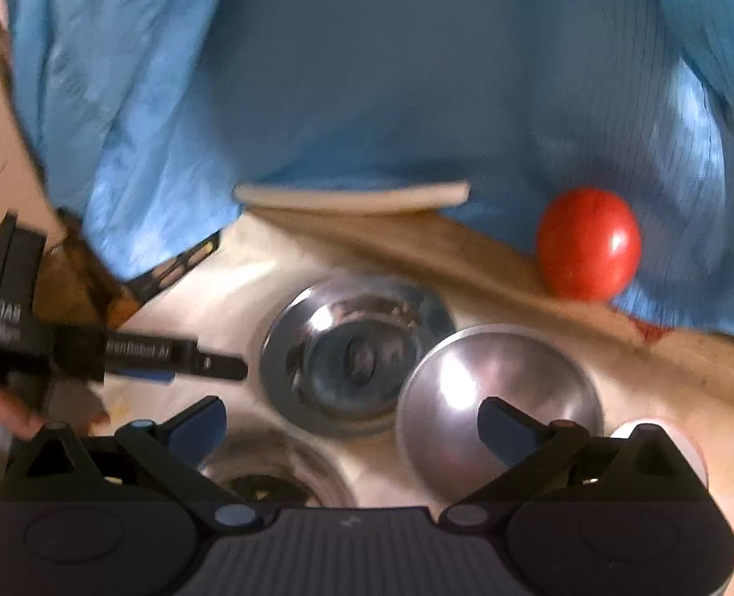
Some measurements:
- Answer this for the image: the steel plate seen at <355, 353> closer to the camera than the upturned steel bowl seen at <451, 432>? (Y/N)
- N
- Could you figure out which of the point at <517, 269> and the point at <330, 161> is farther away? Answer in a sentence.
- Comparing the point at <330, 161> and the point at <517, 269>, the more distant object is the point at <330, 161>.
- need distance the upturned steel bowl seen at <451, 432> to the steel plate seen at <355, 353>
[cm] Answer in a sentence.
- The Euclidean distance from the upturned steel bowl seen at <451, 432> to the steel plate seen at <355, 353> measures 11.9 centimeters.
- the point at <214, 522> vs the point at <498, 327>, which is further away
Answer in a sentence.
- As for the point at <214, 522> and the point at <498, 327>, the farther away is the point at <498, 327>.
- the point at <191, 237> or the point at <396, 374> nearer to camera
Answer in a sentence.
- Of the point at <396, 374> and the point at <191, 237>, the one nearer the lens is the point at <396, 374>.
